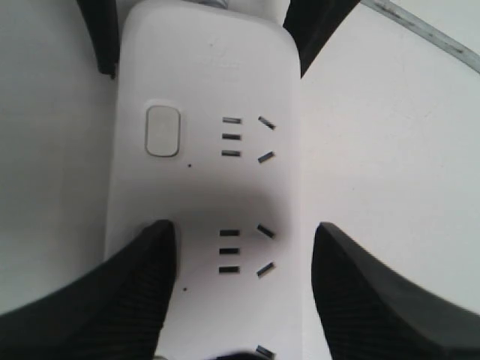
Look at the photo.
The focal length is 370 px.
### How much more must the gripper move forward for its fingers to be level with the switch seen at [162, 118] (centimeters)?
2.6 cm

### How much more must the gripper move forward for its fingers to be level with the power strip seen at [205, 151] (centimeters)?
2.6 cm

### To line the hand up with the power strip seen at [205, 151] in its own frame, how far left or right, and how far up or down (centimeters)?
left 1.3 cm, up 3.1 cm

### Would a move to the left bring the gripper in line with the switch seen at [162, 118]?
yes

